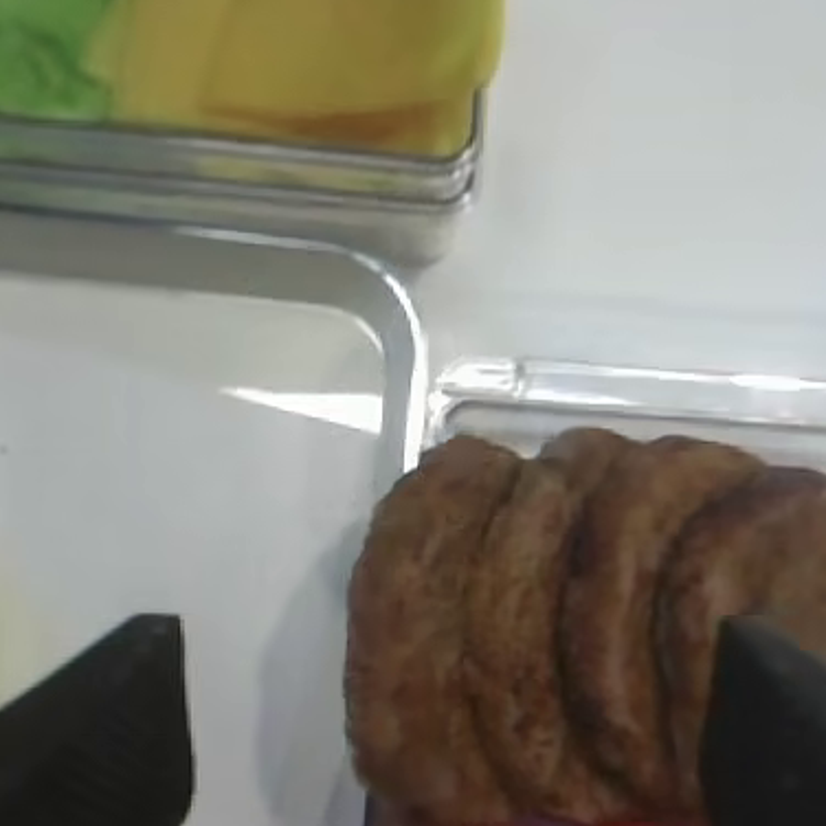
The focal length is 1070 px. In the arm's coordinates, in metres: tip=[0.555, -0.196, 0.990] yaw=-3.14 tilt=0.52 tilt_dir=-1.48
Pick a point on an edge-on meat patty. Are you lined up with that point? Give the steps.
Edge-on meat patty: at (411, 734)
Going straight down, the gripper lands at: (470, 666)
Error right in the picture ≈ -0.011 m
Error up in the picture ≈ -0.013 m
Picture right, in the arm's axes = (cos(yaw), sin(yaw)) = (cos(-3.14), sin(-3.14)) = (-1.000, -0.002)
Picture up, in the arm's axes = (-sin(yaw), cos(yaw)) = (0.002, -1.000)
Move = error right * picture right + error up * picture up = -0.011 * (-1.000, -0.002) + (-0.013) * (0.002, -1.000) = (0.011, 0.013) m
New position = tip + move = (0.555, -0.196) + (0.011, 0.013) = (0.566, -0.183) m
Length of the move = sqrt(0.011^2 + 0.013^2) = 0.017 m
Lined up (within 0.02 m)? 0.017 < 0.02, so yes
